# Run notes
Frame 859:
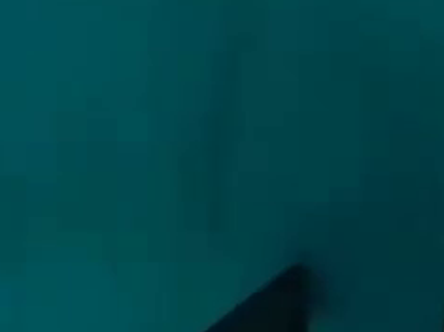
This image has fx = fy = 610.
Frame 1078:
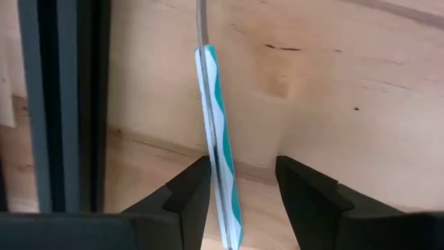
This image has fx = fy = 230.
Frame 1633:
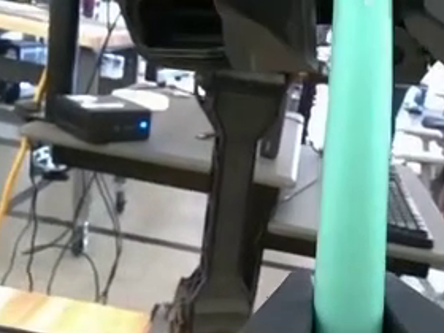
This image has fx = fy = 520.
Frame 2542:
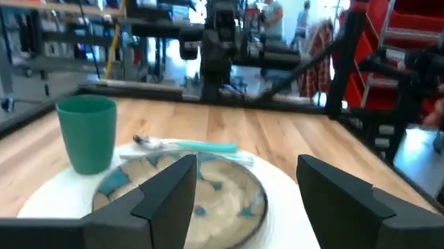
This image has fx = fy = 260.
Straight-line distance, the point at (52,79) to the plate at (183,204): 418 cm.
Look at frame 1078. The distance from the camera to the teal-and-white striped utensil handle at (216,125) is 10 cm.
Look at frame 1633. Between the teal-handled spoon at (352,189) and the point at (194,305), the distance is 49 cm.
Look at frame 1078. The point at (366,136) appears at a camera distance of 10 cm.
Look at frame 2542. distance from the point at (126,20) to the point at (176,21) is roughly 19 cm
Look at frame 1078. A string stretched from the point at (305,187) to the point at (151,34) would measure 8 cm.
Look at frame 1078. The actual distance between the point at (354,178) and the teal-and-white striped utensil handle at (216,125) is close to 7 cm.
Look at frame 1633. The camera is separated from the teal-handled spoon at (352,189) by 8 cm.
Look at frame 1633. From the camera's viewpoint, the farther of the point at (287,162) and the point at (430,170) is the point at (430,170).
